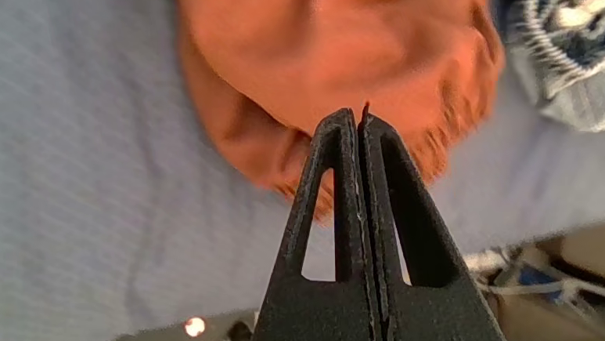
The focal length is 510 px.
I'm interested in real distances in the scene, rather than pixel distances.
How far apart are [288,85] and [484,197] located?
0.954 ft

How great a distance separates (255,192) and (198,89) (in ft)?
0.27

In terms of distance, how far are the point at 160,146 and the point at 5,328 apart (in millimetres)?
116

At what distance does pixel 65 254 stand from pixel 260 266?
0.13m

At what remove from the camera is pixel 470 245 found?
494mm

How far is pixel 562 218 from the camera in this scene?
58.3 centimetres

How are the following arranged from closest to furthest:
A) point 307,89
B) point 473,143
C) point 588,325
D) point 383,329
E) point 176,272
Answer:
point 383,329, point 307,89, point 176,272, point 473,143, point 588,325

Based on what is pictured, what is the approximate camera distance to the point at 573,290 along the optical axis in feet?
4.84

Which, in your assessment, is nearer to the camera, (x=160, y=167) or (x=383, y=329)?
(x=383, y=329)

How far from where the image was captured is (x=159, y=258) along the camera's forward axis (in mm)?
292

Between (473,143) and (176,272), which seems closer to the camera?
(176,272)

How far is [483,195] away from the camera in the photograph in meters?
0.46

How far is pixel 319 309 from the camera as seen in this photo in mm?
81

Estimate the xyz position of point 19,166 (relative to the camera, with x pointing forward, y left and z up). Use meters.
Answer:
(0.229, 0.127, 0.002)

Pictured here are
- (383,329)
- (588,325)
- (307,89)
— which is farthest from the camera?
(588,325)

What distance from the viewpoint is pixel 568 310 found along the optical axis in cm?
144.5

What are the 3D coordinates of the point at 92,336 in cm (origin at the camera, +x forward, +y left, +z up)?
(29.9, 12.0, -9.5)

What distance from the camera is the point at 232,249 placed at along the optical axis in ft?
1.05

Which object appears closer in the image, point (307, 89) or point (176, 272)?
point (307, 89)

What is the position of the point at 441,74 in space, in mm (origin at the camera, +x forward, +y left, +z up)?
(263, -72, 50)

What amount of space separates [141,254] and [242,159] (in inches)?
3.08

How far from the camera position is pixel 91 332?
29.6 centimetres

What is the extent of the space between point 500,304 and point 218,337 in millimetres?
1072
